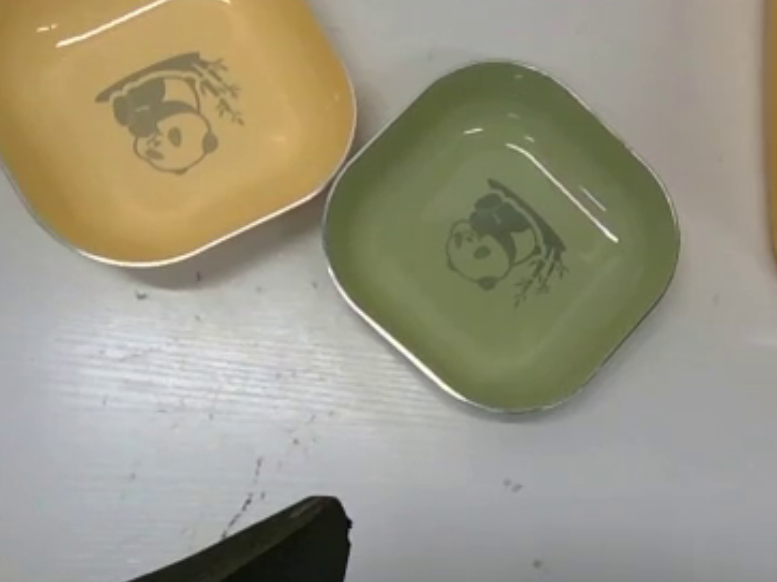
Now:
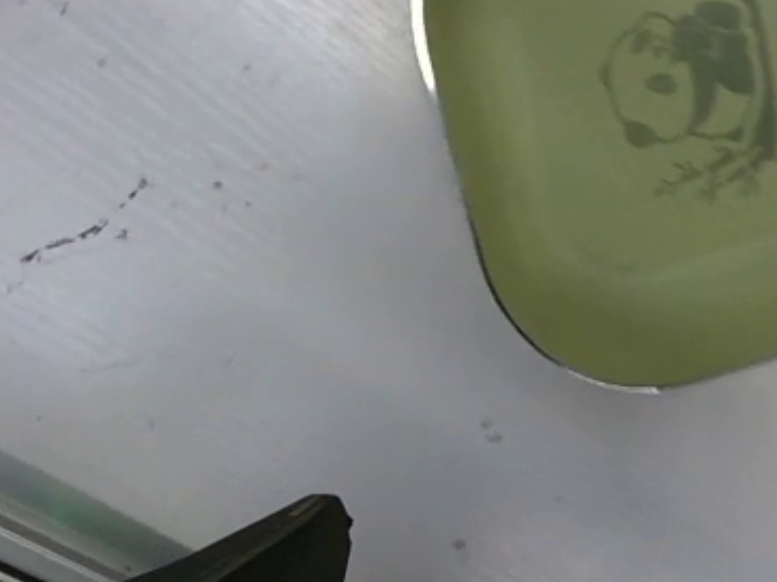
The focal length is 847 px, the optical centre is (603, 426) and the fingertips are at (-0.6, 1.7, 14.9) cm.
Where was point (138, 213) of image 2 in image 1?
[264, 480]
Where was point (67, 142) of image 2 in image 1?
[213, 465]
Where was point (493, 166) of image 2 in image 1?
[427, 344]
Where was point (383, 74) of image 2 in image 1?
[345, 336]
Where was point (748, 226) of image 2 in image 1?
[573, 289]
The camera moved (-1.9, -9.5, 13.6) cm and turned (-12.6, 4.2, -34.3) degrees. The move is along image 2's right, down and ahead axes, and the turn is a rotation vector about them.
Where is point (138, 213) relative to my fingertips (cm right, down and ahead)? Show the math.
In image 1: (264, 480)
Lens distortion: small
Corrected for the turn = (264, 480) rotated by (12.6, -4.2, 34.3) degrees = (266, 67)
Disparity in y = 67 - 213 = -146 px
Pixels from centre = 67 - 426 = -359 px
Depth = (focal length * move down - pixels from centre * move ahead) / disparity = (847 * (-9.5) - (-359) * 13.6) / (-146) = (-8046.5 - (-4882.4)) / (-146) = -3164.1 / (-146) = 21.7 cm
Right of the camera ≈ -12.1 cm
Down from the camera ≈ -5.5 cm
From the fingertips = (right, down, depth) - fingertips = (-12.1, -5.5, 21.7) - (-0.6, 1.7, 14.9) = (-11.5, -7.2, 6.8) cm
Between the fingers? no
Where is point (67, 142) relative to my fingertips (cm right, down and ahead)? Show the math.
In image 1: (213, 465)
Lens distortion: small
Corrected for the turn = (213, 465) rotated by (12.6, -4.2, 34.3) degrees = (226, 19)
Disparity in x = 226 - 67 = 159 px
Pixels from centre = 226 - 603 = -377 px
Depth = (focal length * move right - pixels from centre * move ahead) / disparity = (847 * (-1.9) - (-377) * 13.6) / 159 = (-1609.3 - (-5127.2)) / 159 = 3517.9 / 159 = 22.1 cm
Right of the camera ≈ -14.2 cm
Down from the camera ≈ -7.5 cm
From the fingertips = (right, down, depth) - fingertips = (-14.2, -7.5, 22.1) - (-0.6, 1.7, 14.9) = (-13.6, -9.2, 7.2) cm
Between the fingers? no
